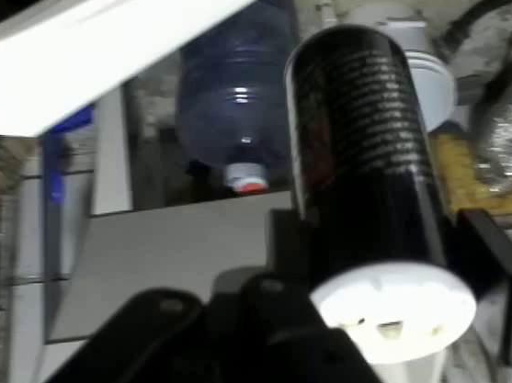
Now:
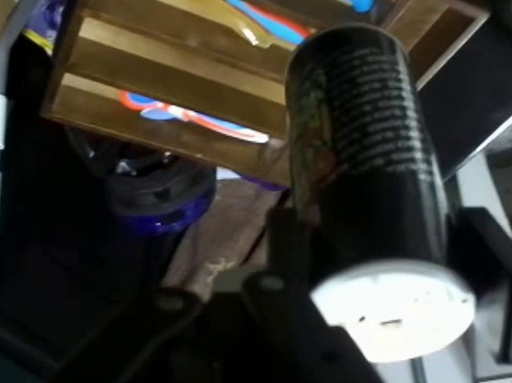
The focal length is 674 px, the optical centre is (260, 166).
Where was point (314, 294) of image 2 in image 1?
moved
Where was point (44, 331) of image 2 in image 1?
out of view
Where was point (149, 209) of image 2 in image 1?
out of view
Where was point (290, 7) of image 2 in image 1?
out of view
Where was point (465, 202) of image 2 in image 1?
[98, 170]
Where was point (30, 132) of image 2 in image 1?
out of view
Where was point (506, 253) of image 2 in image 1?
on the gripper
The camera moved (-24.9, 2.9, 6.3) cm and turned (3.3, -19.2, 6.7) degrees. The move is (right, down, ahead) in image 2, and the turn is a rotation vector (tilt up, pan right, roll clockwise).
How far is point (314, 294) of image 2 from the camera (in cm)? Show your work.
Same point in image 1: it moved, so can't triangulate
Depth by eye ~ 14.8 cm
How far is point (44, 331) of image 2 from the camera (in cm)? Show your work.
Same point in image 1: out of view, so can't triangulate
Depth by eye ~ 105.6 cm
